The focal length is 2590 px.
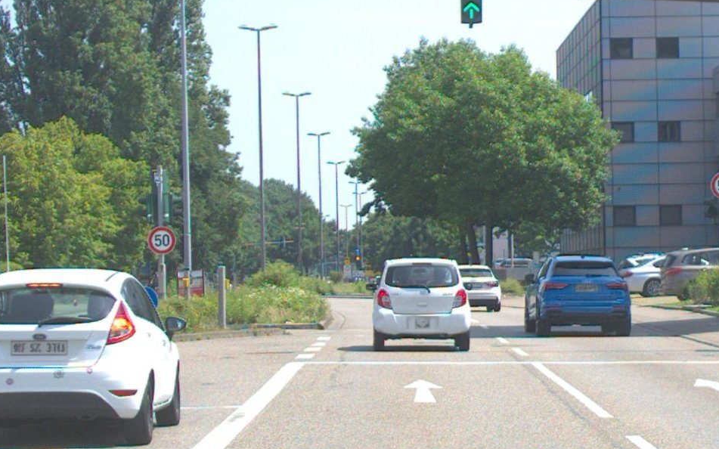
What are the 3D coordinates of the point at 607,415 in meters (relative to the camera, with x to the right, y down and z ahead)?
(2.35, 1.80, 24.50)

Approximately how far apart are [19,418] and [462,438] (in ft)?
12.1

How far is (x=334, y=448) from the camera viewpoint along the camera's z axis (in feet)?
66.1

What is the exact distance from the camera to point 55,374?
2092 centimetres

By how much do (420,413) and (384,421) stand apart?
44.2 inches

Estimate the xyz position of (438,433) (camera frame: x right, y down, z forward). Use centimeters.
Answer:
(66, 176, 2194)

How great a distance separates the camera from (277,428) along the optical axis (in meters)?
22.9

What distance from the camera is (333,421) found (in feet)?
78.7

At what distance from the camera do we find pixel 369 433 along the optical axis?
22.0 meters

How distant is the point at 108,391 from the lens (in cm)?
2090

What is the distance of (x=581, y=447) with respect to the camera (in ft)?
67.1

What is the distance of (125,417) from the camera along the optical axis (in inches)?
849

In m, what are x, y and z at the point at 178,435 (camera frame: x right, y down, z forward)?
(-1.55, 1.79, 22.27)

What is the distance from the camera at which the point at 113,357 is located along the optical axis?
21.0m
